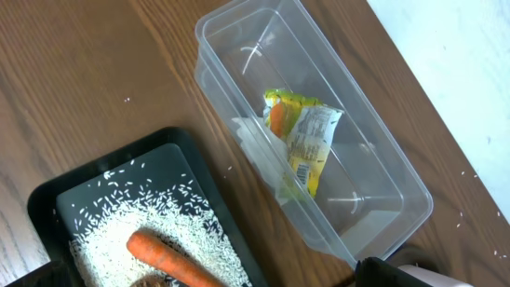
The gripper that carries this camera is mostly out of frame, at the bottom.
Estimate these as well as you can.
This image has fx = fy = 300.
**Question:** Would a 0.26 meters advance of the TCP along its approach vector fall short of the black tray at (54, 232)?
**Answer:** no

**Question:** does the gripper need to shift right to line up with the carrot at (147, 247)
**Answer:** no

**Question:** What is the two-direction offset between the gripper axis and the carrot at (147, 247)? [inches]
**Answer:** left by 2.9 inches, then down by 6.0 inches

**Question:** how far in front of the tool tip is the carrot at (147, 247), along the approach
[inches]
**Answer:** 7.4 inches

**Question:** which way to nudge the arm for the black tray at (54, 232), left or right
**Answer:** left

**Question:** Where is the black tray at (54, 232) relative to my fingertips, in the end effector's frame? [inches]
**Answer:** left by 7.0 inches, then down by 5.5 inches, then forward by 7.8 inches

